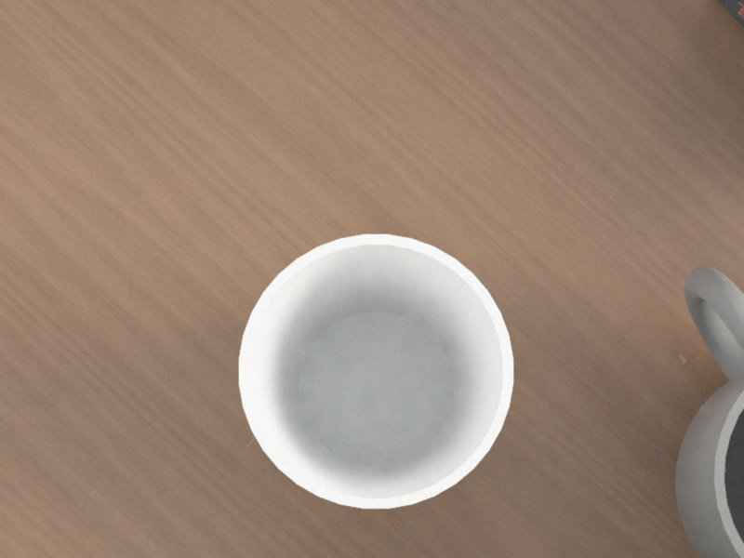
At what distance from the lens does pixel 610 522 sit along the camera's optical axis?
0.969m

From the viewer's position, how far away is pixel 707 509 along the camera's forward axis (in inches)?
34.91

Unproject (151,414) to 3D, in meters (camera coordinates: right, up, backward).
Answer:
(-0.074, -0.045, -0.972)

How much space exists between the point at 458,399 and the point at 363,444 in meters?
0.037

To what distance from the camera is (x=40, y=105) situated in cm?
98.1

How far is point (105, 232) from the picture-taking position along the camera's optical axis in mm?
977

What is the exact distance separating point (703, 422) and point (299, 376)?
0.451 feet

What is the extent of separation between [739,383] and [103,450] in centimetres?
21.7

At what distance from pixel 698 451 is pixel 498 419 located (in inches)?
3.15

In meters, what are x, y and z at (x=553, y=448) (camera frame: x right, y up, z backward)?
(0.061, -0.057, -0.971)

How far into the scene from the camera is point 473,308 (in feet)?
2.900

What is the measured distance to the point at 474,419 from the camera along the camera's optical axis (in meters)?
0.902

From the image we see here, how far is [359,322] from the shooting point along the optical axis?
3.184 feet

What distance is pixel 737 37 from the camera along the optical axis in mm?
983

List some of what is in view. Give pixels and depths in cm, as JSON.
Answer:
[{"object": "cup", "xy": [376, 371], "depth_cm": 96.9}]

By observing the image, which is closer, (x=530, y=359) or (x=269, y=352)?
(x=269, y=352)

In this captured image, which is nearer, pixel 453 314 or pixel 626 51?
pixel 453 314

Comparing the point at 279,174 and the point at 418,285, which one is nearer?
the point at 418,285
